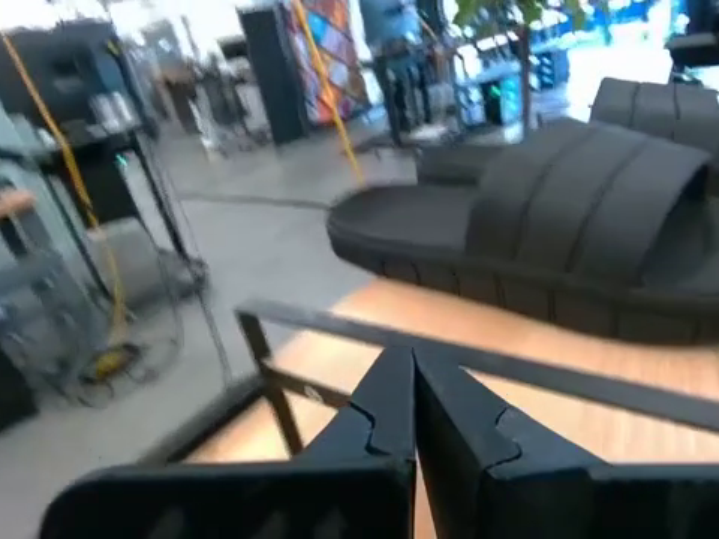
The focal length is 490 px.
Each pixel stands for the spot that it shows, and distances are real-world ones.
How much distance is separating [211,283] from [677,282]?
119.13 inches

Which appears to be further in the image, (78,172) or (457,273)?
(78,172)

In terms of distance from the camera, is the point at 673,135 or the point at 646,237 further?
the point at 673,135

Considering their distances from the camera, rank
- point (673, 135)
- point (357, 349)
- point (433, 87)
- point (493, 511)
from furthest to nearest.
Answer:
point (433, 87)
point (673, 135)
point (357, 349)
point (493, 511)

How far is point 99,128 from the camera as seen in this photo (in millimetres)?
2416

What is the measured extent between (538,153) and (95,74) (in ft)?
8.804

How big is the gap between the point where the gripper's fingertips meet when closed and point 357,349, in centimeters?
13.3

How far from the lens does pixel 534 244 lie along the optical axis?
0.217 meters

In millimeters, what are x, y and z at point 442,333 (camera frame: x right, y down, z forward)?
(42, 32, 244)

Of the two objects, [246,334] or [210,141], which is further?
[210,141]

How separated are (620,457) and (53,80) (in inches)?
108.59

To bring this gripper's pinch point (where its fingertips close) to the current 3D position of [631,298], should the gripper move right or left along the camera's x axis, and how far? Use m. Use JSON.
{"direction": "right", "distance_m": 0.098}

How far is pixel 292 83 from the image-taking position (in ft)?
18.027

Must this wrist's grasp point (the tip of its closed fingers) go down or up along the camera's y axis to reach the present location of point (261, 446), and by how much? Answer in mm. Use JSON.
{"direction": "down", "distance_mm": 127}

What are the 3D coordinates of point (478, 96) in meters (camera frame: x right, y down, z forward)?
(1.127, -1.636, 4.583)

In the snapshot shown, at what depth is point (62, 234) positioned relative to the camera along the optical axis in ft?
8.749

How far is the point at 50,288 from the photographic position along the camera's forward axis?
2.701 metres

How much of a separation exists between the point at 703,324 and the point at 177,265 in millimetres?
3226

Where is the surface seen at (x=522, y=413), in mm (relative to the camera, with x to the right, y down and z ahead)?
(24, 21, 70)

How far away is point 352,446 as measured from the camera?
62mm

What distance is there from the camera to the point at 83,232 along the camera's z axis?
270.7 centimetres

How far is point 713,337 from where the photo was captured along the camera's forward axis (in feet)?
0.605

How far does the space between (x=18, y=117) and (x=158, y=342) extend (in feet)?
4.032

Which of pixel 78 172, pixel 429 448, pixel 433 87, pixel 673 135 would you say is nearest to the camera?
pixel 429 448

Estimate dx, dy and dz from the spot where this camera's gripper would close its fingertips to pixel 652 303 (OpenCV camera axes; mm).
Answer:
(104, -7, 79)

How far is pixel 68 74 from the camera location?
7.523ft

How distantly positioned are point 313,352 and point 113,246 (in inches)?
124.20
